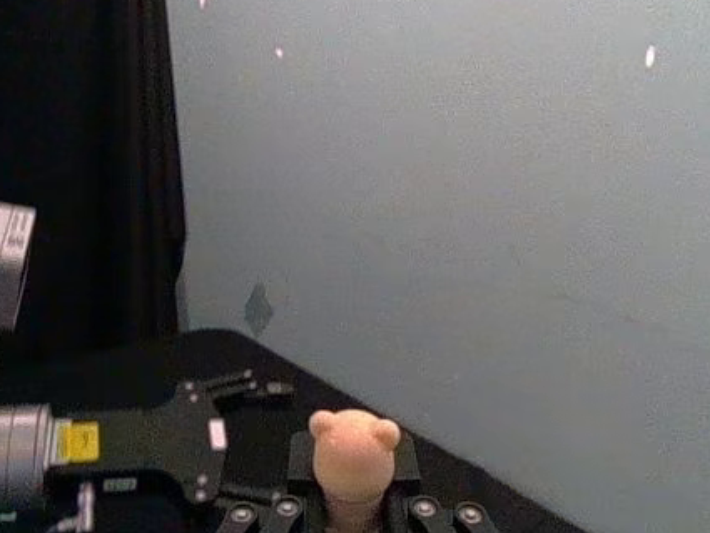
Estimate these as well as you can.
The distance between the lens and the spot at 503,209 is 0.55 metres.
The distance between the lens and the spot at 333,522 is 0.15 metres.
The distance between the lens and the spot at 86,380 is 0.76 metres.
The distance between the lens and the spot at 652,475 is 0.49 metres.
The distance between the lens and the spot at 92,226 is 0.96 metres.
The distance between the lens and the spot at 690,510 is 0.47 metres.
